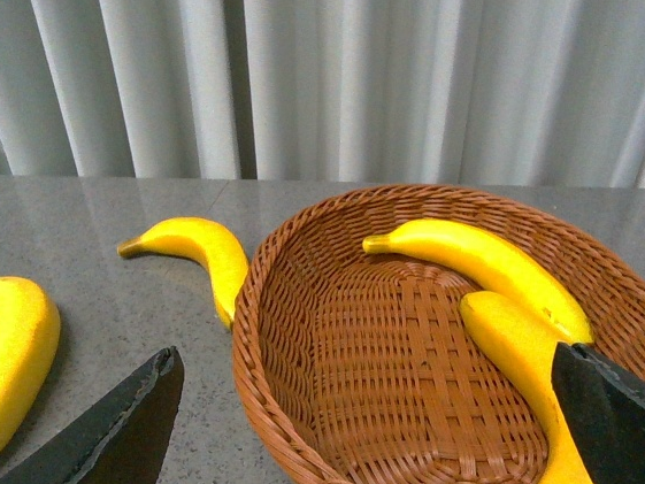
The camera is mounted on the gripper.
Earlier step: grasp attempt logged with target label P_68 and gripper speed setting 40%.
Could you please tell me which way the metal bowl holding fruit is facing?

The fruit is actually in a woven wicker basket rather than a metal bowl, and its open top faces up towards the camera.

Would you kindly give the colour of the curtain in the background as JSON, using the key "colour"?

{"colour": "light grey"}

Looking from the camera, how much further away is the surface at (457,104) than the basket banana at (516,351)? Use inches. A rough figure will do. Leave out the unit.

13

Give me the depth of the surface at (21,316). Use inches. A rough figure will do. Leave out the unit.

12

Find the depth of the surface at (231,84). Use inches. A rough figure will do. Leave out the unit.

23

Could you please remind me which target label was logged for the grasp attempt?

The target label logged for the grasp attempt was P_68.

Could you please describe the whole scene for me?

A large woven container stands on a speckled surface, with some fruit inside it and more lying to its left. A pleated curtain hangs behind, and dark gripper fingers reach in from the lower corners.

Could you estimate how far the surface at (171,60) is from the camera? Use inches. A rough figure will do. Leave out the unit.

24

